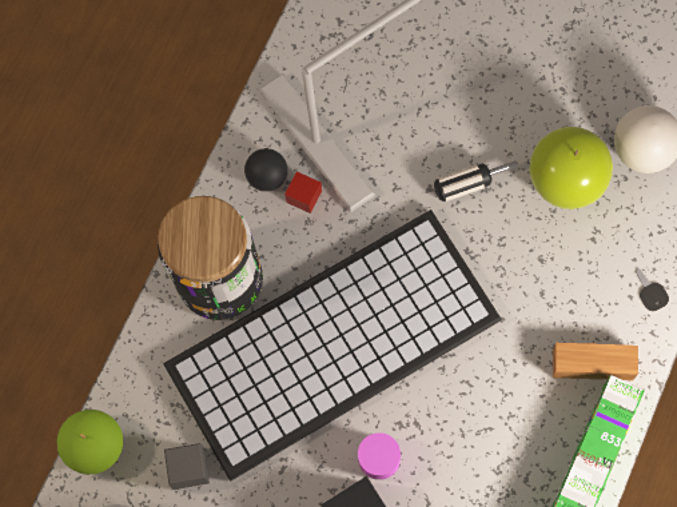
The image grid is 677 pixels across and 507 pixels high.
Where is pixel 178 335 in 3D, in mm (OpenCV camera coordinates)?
(-155, 80, 1408)

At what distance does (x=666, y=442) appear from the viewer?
2.03 metres

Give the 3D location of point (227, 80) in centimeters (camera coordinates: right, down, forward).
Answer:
(-16.8, -26.3, 220.6)

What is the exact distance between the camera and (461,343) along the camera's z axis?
1389 millimetres

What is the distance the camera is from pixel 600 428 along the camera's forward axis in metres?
1.32

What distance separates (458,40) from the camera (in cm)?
148.7

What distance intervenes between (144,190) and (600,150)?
0.95m

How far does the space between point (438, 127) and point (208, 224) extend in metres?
0.29

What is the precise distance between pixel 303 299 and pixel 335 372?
0.259 ft

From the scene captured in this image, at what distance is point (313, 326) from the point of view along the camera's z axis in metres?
1.39

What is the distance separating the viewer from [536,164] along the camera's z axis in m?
1.39

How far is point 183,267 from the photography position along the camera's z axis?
127.7cm

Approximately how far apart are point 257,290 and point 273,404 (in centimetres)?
11.2

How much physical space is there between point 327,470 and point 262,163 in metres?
0.30

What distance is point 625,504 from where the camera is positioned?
78.85 inches

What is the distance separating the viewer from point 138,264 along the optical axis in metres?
2.13

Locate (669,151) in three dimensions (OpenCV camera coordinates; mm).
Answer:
(321, -99, 1387)
